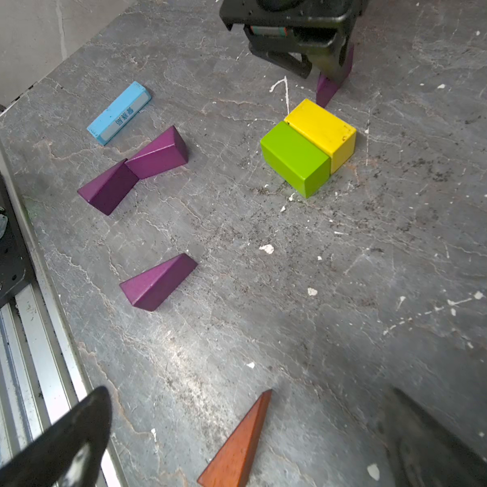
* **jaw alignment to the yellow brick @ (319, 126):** 5.7 cm to the right; 6.7 cm up
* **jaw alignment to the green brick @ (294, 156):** 3.4 cm to the right; 4.6 cm up
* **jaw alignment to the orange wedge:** 0.9 cm to the left; 9.2 cm down
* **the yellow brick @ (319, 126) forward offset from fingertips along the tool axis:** 19.3 cm
